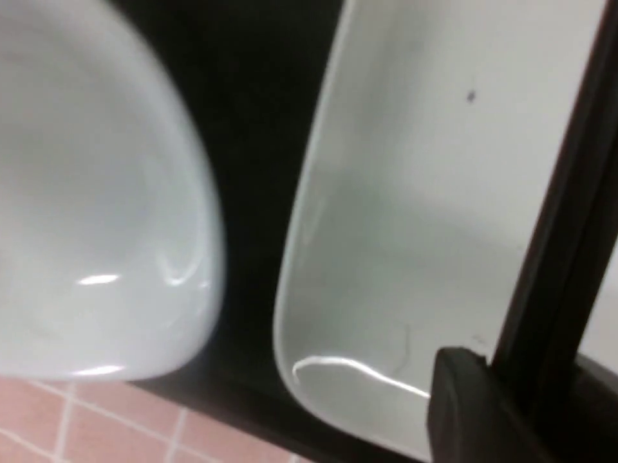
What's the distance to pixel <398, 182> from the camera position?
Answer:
0.168 metres
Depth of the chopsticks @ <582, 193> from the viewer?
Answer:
0.093 metres
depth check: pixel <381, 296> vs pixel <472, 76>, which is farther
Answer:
Pixel <381, 296>
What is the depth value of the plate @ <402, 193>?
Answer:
0.170 metres
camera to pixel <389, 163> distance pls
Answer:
0.165 metres
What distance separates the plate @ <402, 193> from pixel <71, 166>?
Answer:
0.107 metres
